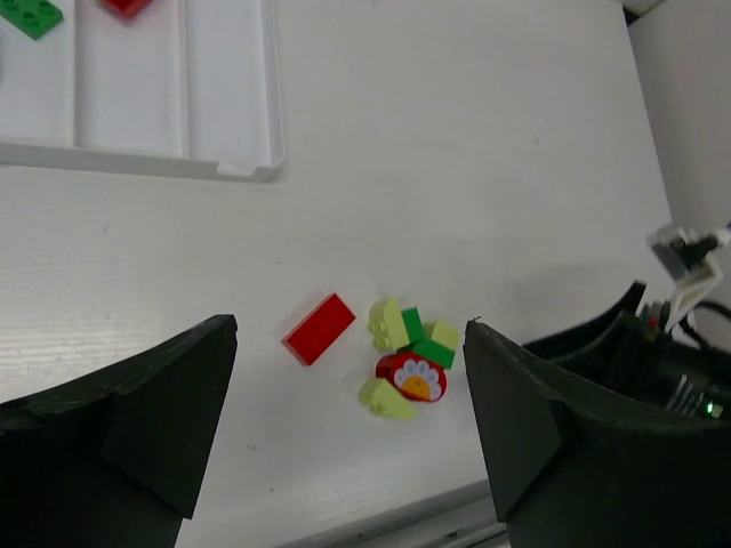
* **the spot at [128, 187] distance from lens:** 37 cm
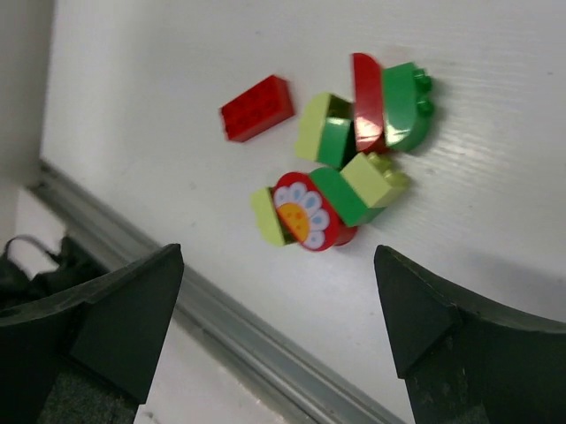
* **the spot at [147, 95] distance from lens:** 40 cm
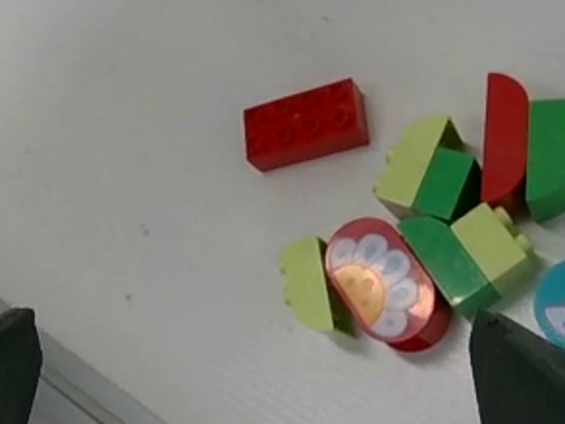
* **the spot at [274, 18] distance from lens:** 45 cm
